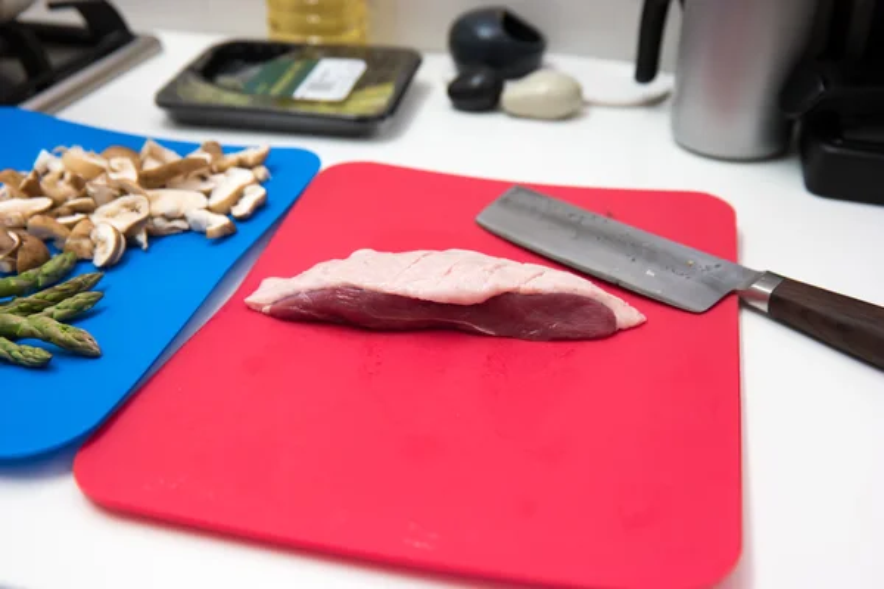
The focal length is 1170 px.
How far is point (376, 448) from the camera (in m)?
0.521
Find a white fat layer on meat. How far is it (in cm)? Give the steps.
Pixel: (438, 279)
Edges: (264, 279), (644, 317)
Apparent size = √((644 − 264)² + (317 − 279)²) = 382 px
Actual size ≈ 19.0 cm
Depth = focal length × actual size ÷ apparent size = 1170 × 19.0 ÷ 382 = 58.2 cm
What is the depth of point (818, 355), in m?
0.571
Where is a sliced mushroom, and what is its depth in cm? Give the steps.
Pixel: (174, 170)
Edges: (142, 181), (209, 158)
Apparent size = √((209 − 142)² + (181 − 158)²) = 71 px
Actual size ≈ 4.2 cm
Depth = focal length × actual size ÷ apparent size = 1170 × 4.2 ÷ 71 = 69.2 cm
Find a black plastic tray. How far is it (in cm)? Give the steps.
Pixel: (276, 111)
Edges: (158, 93), (408, 84)
Apparent size = √((408 − 158)² + (93 − 84)²) = 250 px
Actual size ≈ 16.9 cm
Depth = focal length × actual size ÷ apparent size = 1170 × 16.9 ÷ 250 = 79.1 cm
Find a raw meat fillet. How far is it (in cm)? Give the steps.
Pixel: (447, 296)
Edges: (258, 287), (644, 317)
Apparent size = √((644 − 258)² + (317 − 287)²) = 387 px
Actual size ≈ 19.2 cm
Depth = focal length × actual size ÷ apparent size = 1170 × 19.2 ÷ 387 = 58.0 cm
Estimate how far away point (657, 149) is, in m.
0.763
